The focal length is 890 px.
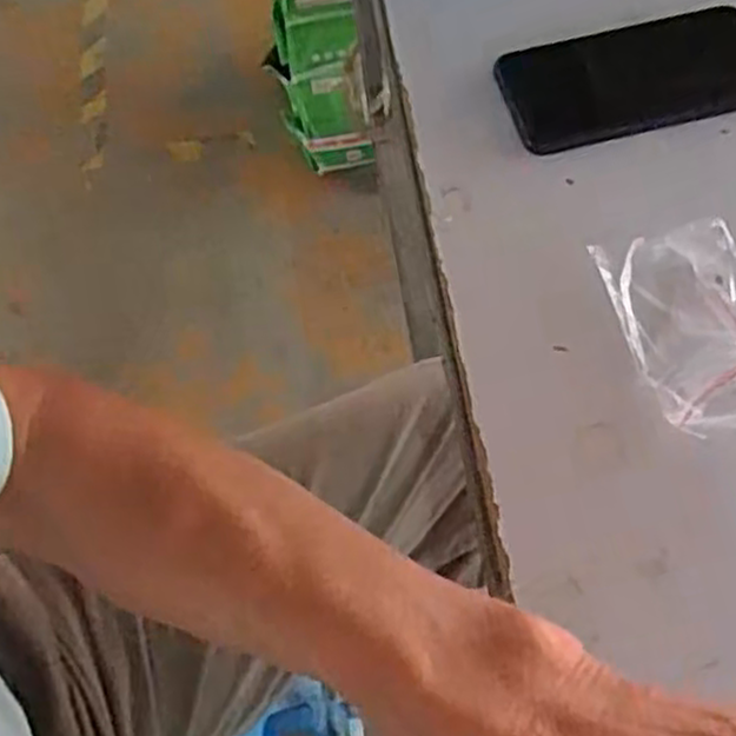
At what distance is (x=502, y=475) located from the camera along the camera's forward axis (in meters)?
0.44

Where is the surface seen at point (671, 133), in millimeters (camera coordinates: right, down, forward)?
(178, -137, 513)

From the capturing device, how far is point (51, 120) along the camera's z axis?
69.82 inches

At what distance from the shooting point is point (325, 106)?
1.45 m

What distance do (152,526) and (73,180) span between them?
165.5 cm

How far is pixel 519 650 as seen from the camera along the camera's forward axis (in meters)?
0.28

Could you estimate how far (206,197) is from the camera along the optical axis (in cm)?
169.4

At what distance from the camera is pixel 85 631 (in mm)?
531

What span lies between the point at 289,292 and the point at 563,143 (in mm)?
1150

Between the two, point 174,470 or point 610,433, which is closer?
point 174,470

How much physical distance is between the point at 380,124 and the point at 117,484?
1.11 metres

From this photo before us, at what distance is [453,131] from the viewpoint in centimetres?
52.1

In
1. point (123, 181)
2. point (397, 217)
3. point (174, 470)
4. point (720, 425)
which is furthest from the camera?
point (123, 181)

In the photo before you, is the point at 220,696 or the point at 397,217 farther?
the point at 397,217

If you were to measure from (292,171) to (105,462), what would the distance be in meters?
1.32

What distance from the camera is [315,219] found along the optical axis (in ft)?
5.22

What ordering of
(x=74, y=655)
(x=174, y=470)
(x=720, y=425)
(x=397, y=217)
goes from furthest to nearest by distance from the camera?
1. (x=397, y=217)
2. (x=74, y=655)
3. (x=720, y=425)
4. (x=174, y=470)

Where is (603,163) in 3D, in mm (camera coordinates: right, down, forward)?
(137, -119, 510)

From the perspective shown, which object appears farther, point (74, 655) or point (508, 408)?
point (74, 655)

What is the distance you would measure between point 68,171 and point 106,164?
0.489 feet

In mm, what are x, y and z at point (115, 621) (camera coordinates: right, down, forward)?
(-149, 149, 543)

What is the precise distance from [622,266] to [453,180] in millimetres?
108

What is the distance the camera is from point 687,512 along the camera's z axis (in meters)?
0.44
